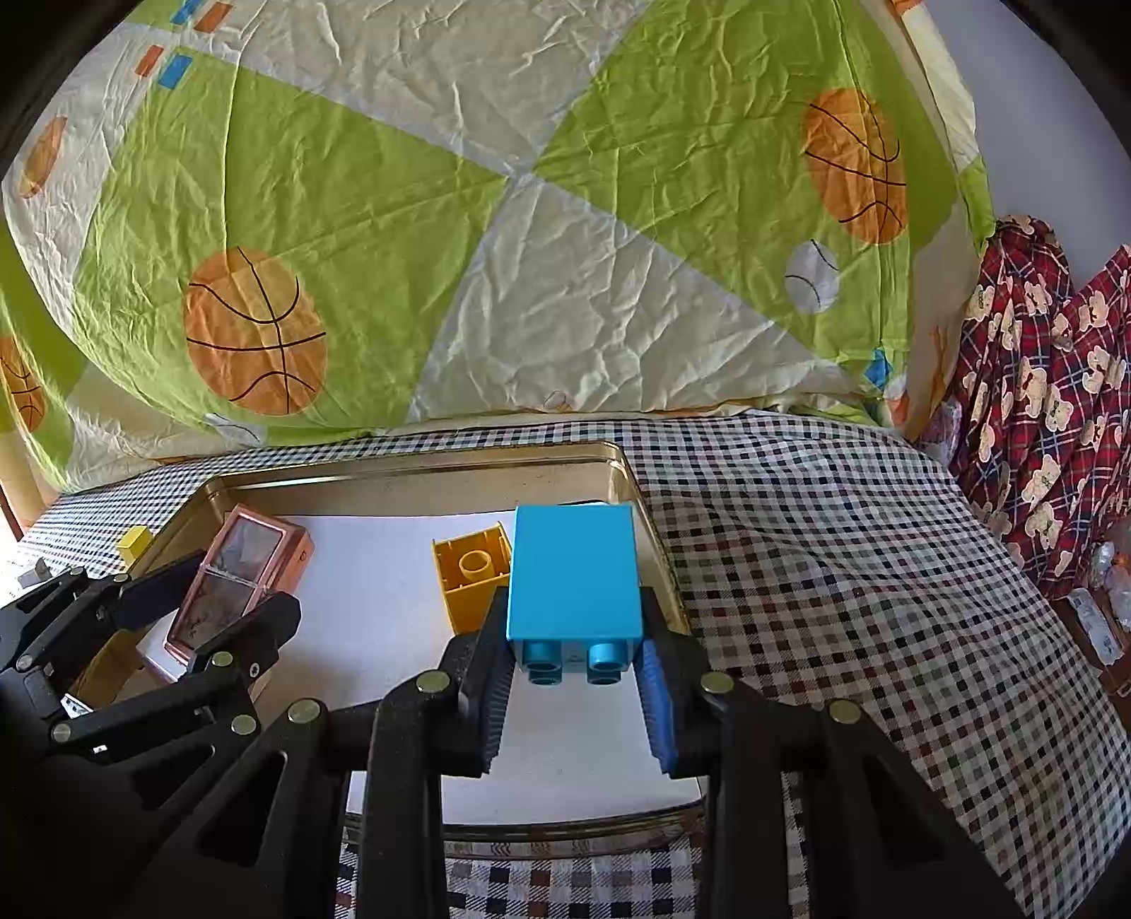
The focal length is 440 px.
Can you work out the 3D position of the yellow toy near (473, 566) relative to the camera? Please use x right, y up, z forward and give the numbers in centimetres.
(-4.0, -3.3, 17.3)
